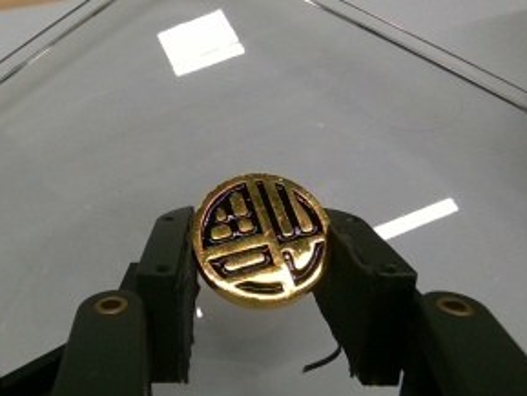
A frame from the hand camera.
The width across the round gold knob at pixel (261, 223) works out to 0.03 m.
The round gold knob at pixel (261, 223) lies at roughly 0.08 m from the camera.
